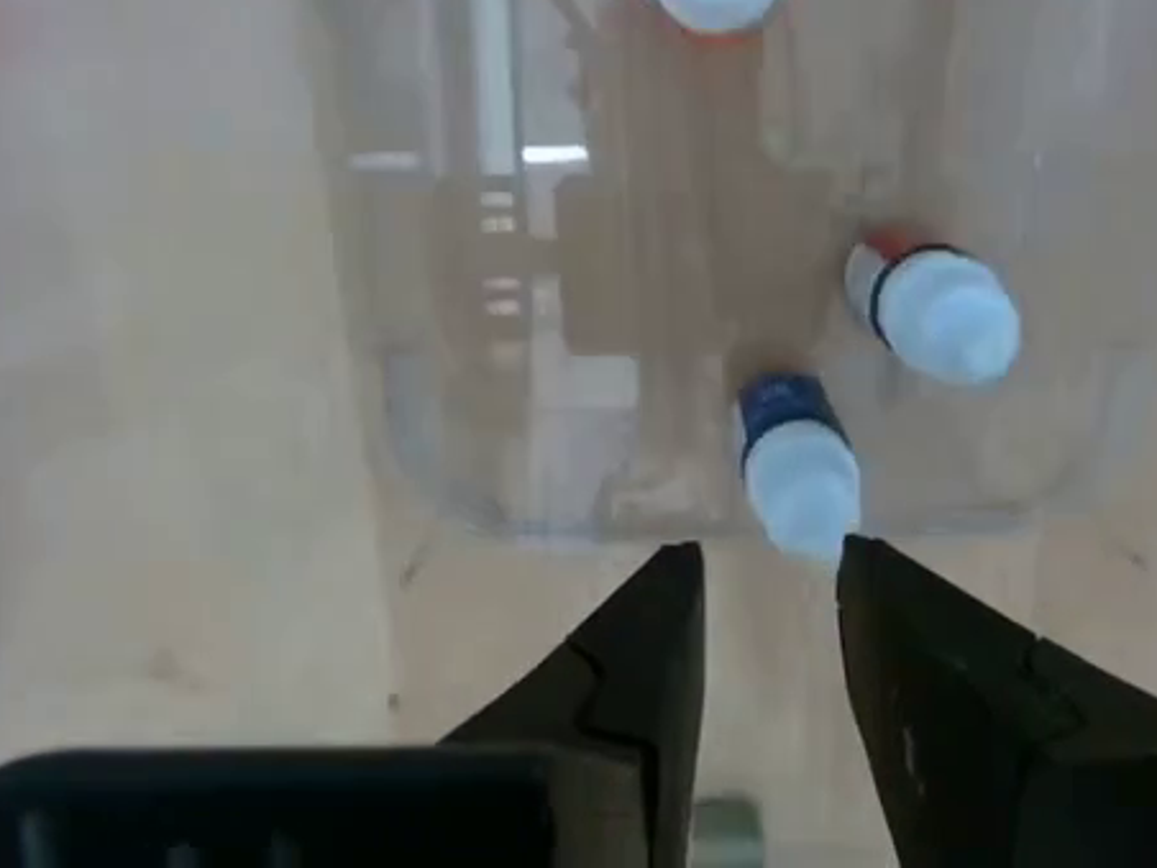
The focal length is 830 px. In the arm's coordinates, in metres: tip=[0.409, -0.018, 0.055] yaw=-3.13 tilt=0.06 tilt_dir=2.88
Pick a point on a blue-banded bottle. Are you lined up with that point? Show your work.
Blue-banded bottle: pixel (794, 462)
Spot straight below the gripper: (747, 499)
Gap right in the image ≈ 0.007 m
Gap up in the image ≈ 0.006 m
Image right, in the arm's axes = (cos(yaw), sin(yaw)) = (cos(-3.13), sin(-3.13)) = (-1.000, -0.012)
Image up, in the arm's axes = (-sin(yaw), cos(yaw)) = (0.012, -1.000)
Move = gap right × image right + gap up × image up = 0.007 × (-1.000, -0.012) + 0.006 × (0.012, -1.000) = (-0.007, -0.006) m
Goal = tip + move = (0.409, -0.018) + (-0.007, -0.006) = (0.402, -0.024) m
Length of the move = √((-0.007)² + (-0.006)²) = 0.009 m
Lined up (within 0.02 m)? 0.009 < 0.02, so yes
